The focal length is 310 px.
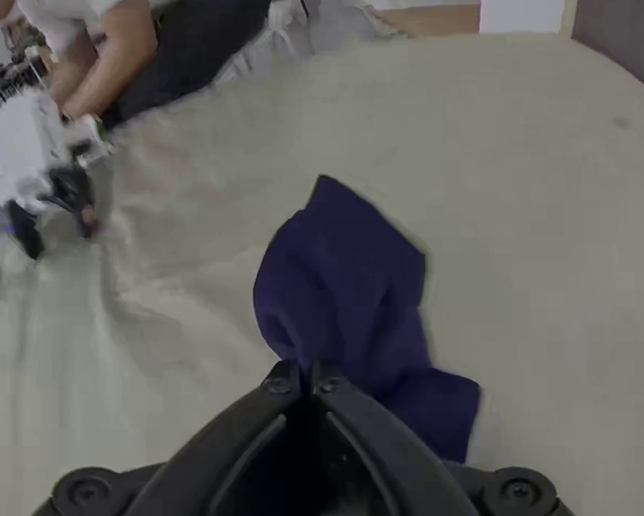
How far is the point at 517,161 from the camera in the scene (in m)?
0.277

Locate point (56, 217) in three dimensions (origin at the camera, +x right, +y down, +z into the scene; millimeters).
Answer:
(-410, -56, 359)

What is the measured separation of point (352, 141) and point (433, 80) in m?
0.185

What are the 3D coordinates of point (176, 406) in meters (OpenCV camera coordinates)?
(-0.109, 0.116, 0.204)

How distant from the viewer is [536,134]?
29.5 centimetres

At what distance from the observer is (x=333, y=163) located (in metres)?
0.310

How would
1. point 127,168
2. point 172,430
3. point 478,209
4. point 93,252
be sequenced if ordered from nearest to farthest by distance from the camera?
point 172,430 < point 478,209 < point 93,252 < point 127,168

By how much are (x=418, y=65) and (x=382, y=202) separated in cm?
29.6

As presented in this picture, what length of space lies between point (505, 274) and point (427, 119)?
20.8 cm

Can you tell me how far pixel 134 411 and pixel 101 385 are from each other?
48mm

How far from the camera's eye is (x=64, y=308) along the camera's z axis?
0.267 m

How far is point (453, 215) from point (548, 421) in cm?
18.4

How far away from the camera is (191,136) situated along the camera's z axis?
0.391 meters

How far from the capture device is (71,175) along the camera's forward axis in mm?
303

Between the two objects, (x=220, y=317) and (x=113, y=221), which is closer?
(x=220, y=317)

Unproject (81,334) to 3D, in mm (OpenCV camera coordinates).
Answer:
(-242, 83, 247)

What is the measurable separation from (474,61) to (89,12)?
680 millimetres

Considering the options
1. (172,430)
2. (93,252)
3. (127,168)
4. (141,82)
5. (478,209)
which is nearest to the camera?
(172,430)

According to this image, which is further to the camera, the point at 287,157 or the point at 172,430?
the point at 287,157

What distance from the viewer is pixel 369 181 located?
0.289 metres

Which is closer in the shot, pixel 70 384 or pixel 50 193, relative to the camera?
pixel 70 384

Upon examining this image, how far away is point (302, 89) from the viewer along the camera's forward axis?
0.408 metres

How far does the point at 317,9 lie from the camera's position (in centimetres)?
221.8
